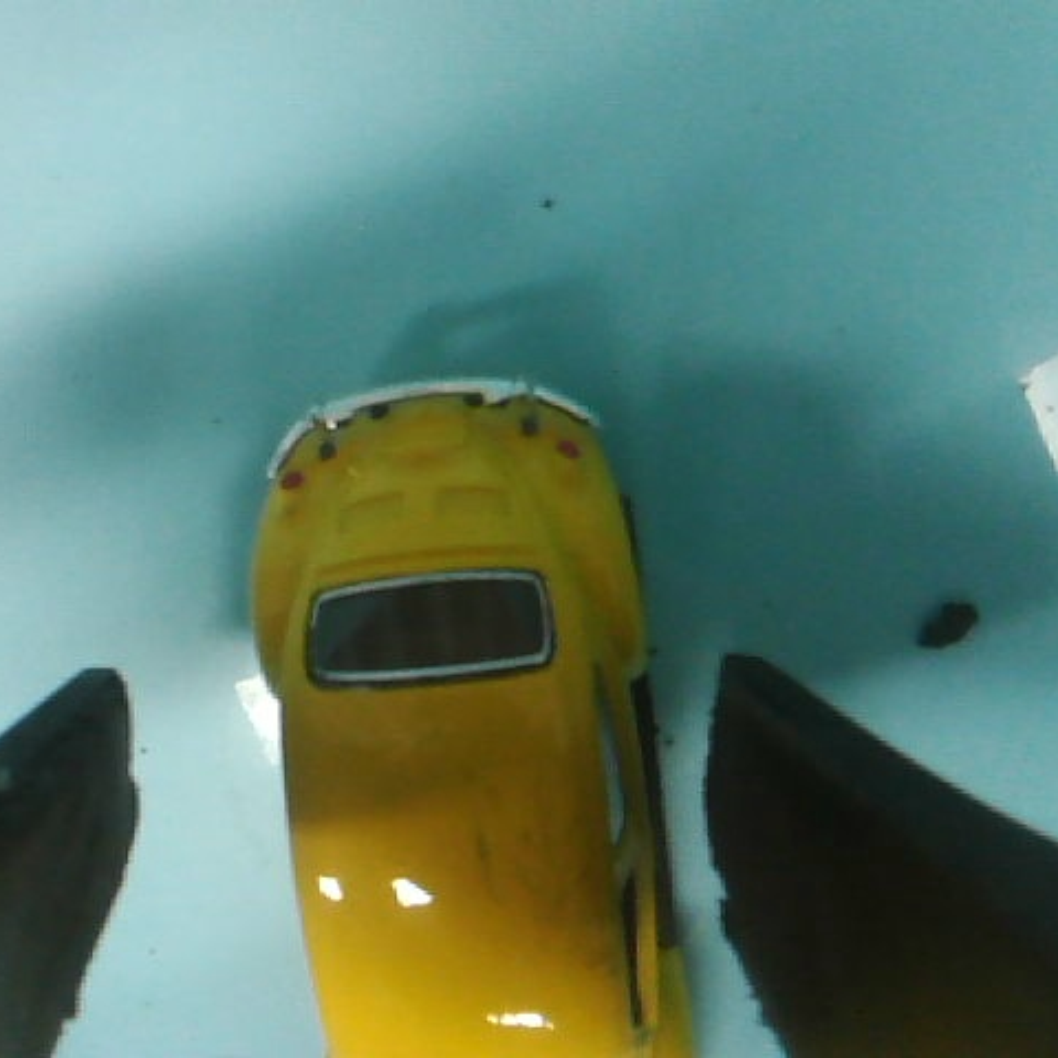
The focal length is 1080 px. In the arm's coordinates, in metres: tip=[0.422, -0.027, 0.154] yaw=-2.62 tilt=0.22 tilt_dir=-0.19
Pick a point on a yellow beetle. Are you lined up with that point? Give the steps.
Yellow beetle: at (450, 616)
Going straight down, the gripper lands at: (407, 794)
Error right in the image ≈ 0.004 m
Error up in the image ≈ 0.021 m
Image right, in the arm's axes = (cos(yaw), sin(yaw)) = (cos(-2.62), sin(-2.62)) = (-0.867, -0.498)
Image up, in the arm's axes = (-sin(yaw), cos(yaw)) = (0.498, -0.867)
Move = error right × image right + error up × image up = 0.004 × (-0.867, -0.498) + 0.021 × (0.498, -0.867) = (0.007, -0.020) m
Target = tip + move = (0.422, -0.027) + (0.007, -0.020) = (0.429, -0.047) m
Length of the move = √(0.007² + (-0.020)²) = 0.021 m
Lined up (within 0.02 m)? 0.021 ≥ 0.02, so no
